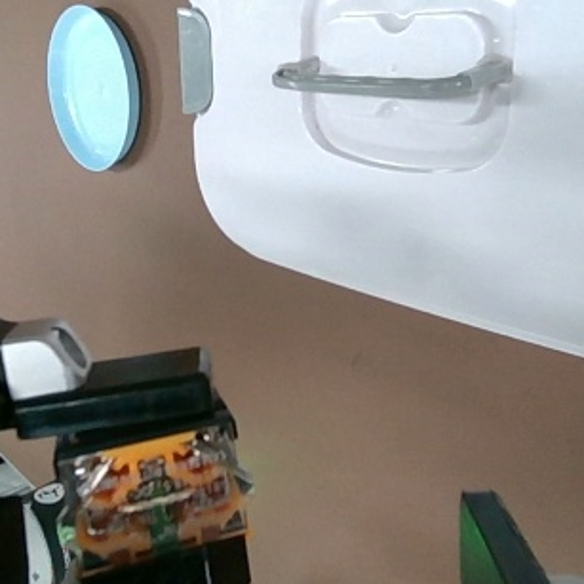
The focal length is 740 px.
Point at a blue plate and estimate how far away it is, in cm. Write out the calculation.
Location: (90, 65)
Opposite edges: (87, 9), (100, 170)
Apparent span = sqrt((100 - 87)**2 + (170 - 9)**2) = 162 px
Physical span ~ 18.2 cm
Depth = focal length * physical span / apparent span = 740 * 18.2 / 162 = 83.1 cm
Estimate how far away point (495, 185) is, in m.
0.325
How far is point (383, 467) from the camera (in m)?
0.636
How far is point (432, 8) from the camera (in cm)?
33.1
